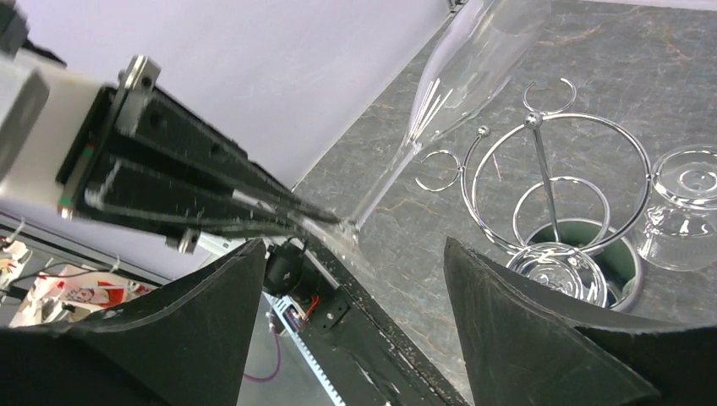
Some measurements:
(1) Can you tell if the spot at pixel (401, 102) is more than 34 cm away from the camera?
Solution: yes
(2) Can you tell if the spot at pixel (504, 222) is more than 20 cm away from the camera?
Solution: yes
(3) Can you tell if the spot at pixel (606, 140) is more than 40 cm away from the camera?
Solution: yes
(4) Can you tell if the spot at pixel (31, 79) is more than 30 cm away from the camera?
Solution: no
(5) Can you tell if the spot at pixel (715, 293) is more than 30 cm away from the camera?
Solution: yes
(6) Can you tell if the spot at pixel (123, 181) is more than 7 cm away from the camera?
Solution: yes
